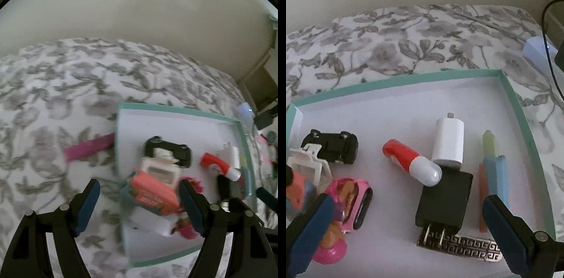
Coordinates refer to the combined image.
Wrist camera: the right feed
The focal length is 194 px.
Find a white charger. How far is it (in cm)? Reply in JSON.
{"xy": [449, 142], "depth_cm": 16.8}
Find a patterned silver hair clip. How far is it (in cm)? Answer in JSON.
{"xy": [466, 245], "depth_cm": 15.0}
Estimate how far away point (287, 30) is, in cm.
45.1
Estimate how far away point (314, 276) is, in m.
0.16
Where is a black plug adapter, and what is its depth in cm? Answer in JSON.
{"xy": [446, 198], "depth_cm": 15.3}
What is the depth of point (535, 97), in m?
0.23
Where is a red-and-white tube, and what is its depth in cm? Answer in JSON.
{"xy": [410, 164], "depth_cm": 16.3}
